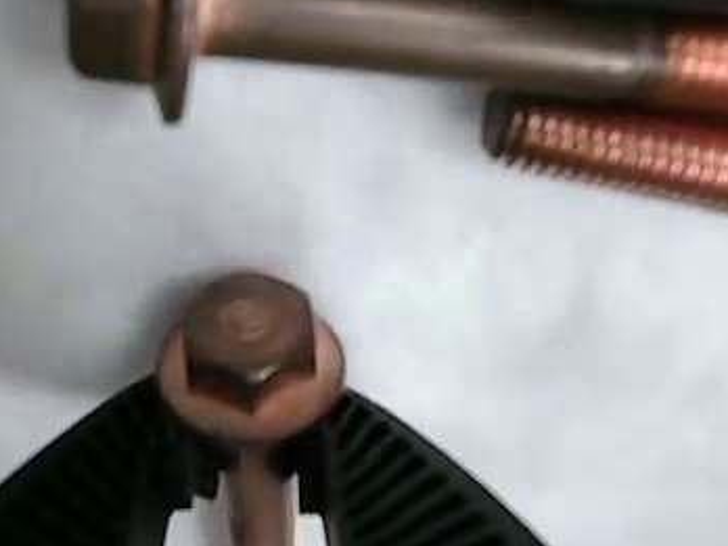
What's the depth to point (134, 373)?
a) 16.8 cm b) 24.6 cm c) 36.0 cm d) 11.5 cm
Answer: d
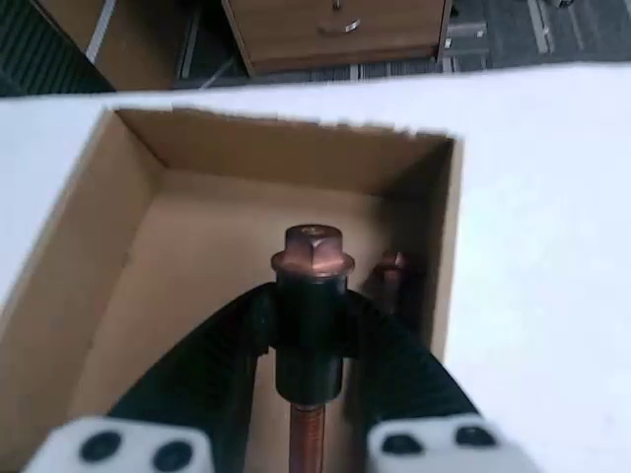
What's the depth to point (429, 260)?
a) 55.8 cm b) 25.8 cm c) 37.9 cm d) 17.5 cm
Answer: d
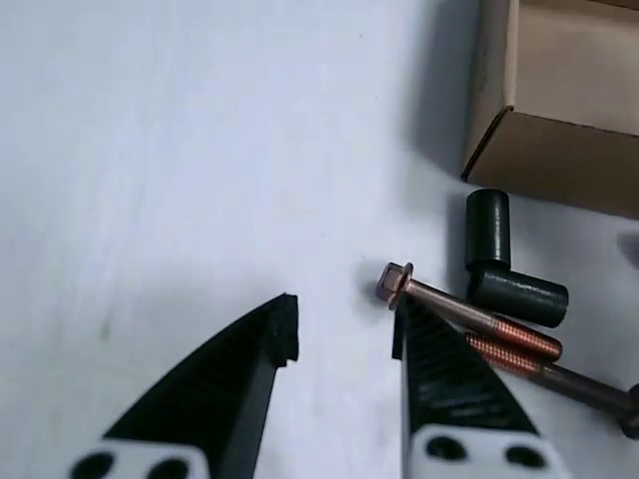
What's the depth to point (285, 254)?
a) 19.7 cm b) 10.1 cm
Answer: a
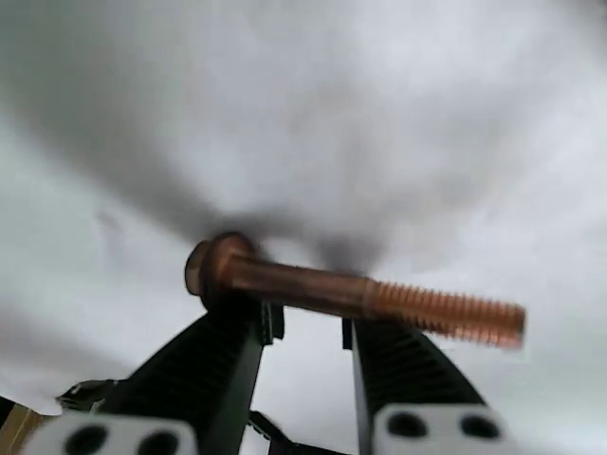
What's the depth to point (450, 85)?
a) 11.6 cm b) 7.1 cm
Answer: b
